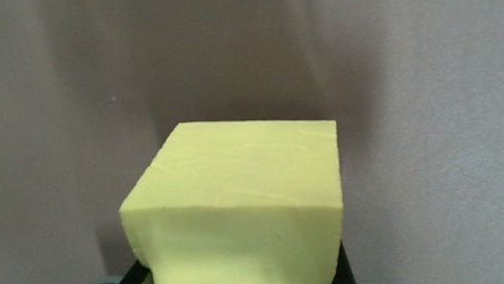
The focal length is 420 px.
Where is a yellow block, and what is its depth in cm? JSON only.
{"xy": [233, 215], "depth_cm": 11.8}
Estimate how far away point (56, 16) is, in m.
0.187
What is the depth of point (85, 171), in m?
0.209
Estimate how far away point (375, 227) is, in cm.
18.8
